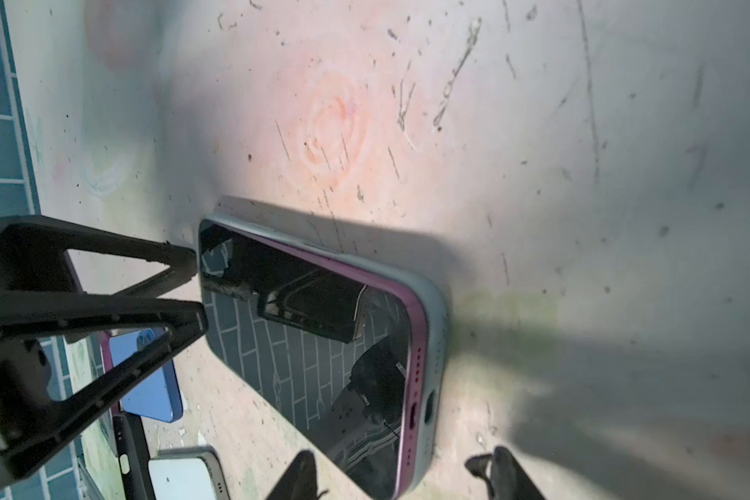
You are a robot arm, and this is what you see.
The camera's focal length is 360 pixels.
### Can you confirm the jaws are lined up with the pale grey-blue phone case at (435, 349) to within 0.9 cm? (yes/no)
No.

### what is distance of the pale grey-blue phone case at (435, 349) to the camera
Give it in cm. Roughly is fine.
11 cm.

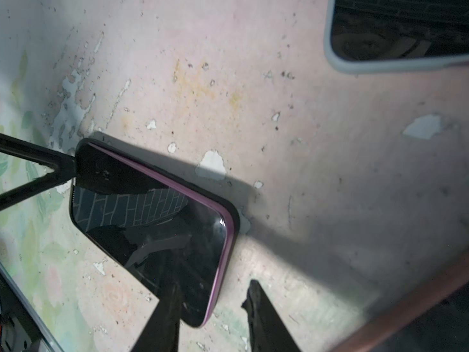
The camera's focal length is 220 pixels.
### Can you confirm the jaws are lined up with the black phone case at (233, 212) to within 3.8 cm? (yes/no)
Yes.

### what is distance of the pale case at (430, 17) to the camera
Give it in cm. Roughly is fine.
8 cm.

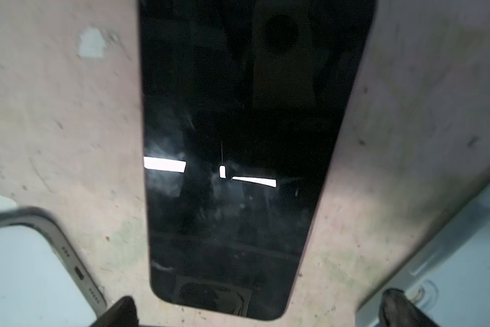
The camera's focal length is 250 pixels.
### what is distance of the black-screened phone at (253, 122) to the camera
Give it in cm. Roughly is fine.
10 cm.

